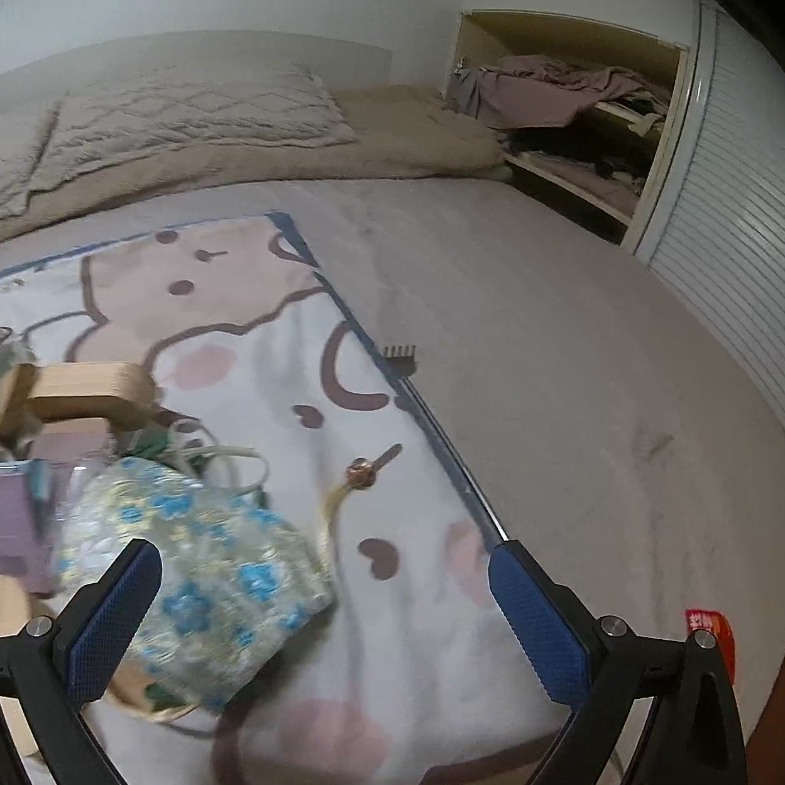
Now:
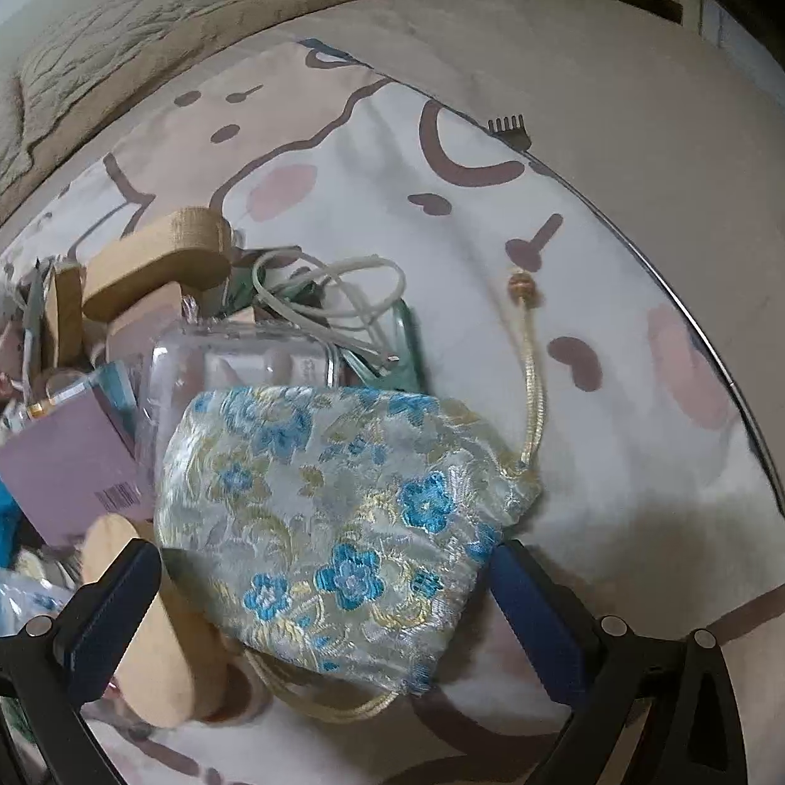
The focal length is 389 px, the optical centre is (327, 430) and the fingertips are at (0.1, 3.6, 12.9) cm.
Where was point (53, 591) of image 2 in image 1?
out of view
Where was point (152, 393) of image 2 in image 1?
[66, 497]
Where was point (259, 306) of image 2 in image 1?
[160, 461]
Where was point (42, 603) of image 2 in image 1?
out of view
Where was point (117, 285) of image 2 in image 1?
[62, 398]
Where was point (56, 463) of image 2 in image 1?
out of view
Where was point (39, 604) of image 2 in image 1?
out of view
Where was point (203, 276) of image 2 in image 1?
[127, 420]
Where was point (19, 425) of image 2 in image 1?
out of view
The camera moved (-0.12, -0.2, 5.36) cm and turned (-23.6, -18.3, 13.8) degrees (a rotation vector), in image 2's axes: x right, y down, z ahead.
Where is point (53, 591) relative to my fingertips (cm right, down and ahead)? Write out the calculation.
In image 1: out of view, so can't triangulate
Depth by eye ≈ 14.8 cm
Right of the camera ≈ -13.9 cm
Down from the camera ≈ 8.2 cm
Offset = (right, down, depth) − fingertips = (-13.9, 8.2, 14.8) − (0.1, 3.6, 12.9) = (-14.0, 4.6, 1.9) cm
Between the fingers? no
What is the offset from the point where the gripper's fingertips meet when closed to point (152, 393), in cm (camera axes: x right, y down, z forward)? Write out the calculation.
In image 1: (66, 497)
Lens distortion: too large to triangulate
Depth by eye ≈ 14.0 cm
Right of the camera ≈ -6.8 cm
Down from the camera ≈ -1.4 cm
Offset = (right, down, depth) − fingertips = (-6.8, -1.4, 14.0) − (0.1, 3.6, 12.9) = (-6.9, -5.0, 1.1) cm
Between the fingers? no
